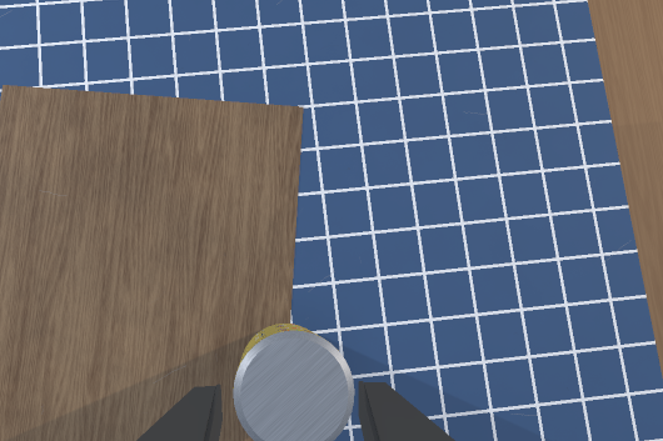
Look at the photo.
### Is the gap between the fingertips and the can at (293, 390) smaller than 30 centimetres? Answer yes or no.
Yes.

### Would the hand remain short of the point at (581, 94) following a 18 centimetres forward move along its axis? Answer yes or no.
Yes.

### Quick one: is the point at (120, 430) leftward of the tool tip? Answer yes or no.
Yes.

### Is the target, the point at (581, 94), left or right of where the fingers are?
Right.

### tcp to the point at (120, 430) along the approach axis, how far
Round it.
10 inches.

